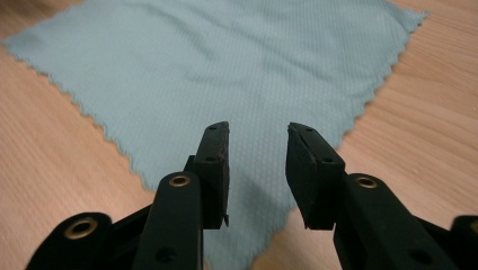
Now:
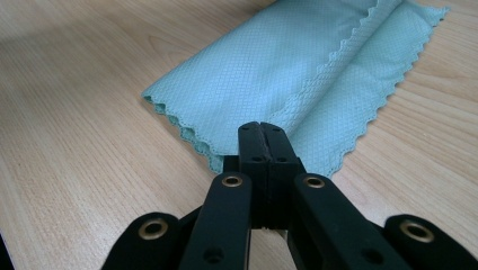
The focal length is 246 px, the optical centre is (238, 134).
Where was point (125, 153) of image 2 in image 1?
[32, 132]
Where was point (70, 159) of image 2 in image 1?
out of view
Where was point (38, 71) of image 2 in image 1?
out of view
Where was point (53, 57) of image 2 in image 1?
out of view
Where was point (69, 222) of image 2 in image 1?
out of view
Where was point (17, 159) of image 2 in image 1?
out of view
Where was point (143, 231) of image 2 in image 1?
on the gripper
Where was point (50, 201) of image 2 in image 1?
out of view
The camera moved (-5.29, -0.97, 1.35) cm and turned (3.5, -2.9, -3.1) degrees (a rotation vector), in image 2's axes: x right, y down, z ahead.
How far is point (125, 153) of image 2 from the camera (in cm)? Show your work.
In image 1: (32, 132)
Lens distortion: small
With the camera's turn undone = (32, 132) rotated by (-3.5, 2.9, 3.1) degrees = (52, 136)
Disparity in x = 52 - 125 = -73 px
Pixels from centre = 52 - 238 = -186 px
Depth = (focal length * move right - pixels from centre * move ahead) / disparity = (246 * (-5.29) - (-186) * 1.35) / (-73) = (-1301.34 - (-251.1)) / (-73) = -1050.24 / (-73) = 14.4 cm
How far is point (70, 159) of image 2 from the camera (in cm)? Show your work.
In image 1: out of view, so can't triangulate
Depth by eye ~ 14.0 cm
